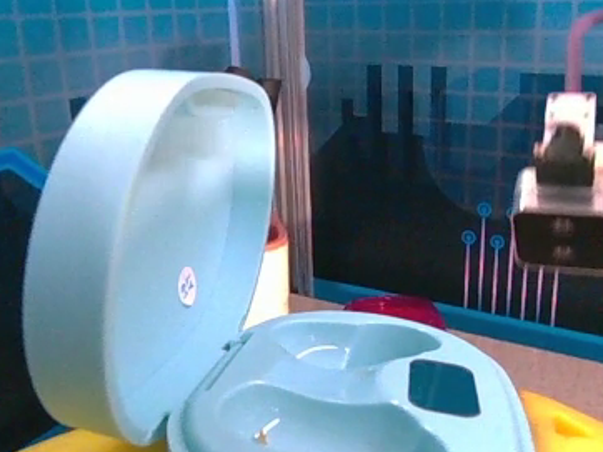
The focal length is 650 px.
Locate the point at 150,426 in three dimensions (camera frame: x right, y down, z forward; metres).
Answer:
(-0.015, 0.020, 0.067)

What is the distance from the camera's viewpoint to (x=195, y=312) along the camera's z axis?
8.7cm

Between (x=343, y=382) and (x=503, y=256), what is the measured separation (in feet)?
2.457

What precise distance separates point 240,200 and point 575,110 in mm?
208

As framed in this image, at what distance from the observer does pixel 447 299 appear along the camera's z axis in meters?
0.845

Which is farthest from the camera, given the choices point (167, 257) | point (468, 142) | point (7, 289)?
point (468, 142)

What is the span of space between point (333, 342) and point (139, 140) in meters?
0.050

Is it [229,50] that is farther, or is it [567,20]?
[229,50]

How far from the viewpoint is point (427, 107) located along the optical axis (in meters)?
0.781

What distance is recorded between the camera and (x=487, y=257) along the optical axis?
79.6cm

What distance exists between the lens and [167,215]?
78 millimetres

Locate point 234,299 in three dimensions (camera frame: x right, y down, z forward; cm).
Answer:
(-1.0, 1.1, 9.7)

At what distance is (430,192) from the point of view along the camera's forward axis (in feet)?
2.666

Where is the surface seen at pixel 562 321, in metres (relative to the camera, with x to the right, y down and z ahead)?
(0.314, 0.114, 0.766)

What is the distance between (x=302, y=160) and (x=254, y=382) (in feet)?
2.692

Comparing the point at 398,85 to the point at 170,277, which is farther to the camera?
the point at 398,85

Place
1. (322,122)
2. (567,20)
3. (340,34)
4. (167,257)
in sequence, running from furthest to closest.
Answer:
(322,122), (340,34), (567,20), (167,257)

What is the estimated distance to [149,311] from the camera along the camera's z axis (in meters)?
0.074

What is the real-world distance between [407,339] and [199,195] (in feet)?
0.121

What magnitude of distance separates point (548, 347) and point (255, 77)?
19.29 inches

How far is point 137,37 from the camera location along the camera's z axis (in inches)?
26.38

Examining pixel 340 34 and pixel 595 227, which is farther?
pixel 340 34

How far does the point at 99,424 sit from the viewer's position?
0.061 metres
